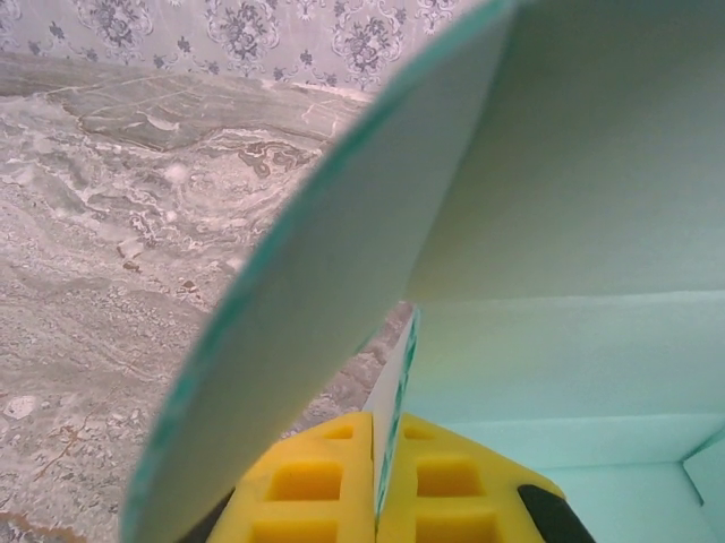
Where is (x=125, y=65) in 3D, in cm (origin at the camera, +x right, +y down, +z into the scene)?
(-22.6, -19.3, 40.8)

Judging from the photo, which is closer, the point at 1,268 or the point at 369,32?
the point at 1,268

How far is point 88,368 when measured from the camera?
19.2 cm

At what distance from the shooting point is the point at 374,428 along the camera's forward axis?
3.21 inches

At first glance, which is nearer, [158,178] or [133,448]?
[133,448]

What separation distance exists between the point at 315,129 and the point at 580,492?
30.4cm

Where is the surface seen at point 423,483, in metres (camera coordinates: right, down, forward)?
(0.009, 0.033, 0.070)

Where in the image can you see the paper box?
(566, 226)

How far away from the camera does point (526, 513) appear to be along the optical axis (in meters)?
0.055

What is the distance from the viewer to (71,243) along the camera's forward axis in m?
0.243

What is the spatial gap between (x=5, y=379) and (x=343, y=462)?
18.8 cm

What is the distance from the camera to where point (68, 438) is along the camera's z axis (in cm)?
17.0

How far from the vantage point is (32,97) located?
1.145 feet

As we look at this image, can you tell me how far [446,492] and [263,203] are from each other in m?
0.243

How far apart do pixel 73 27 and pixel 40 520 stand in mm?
436

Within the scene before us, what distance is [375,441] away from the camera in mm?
76

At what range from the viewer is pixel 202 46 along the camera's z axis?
0.420 m

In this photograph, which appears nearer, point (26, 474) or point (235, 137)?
point (26, 474)
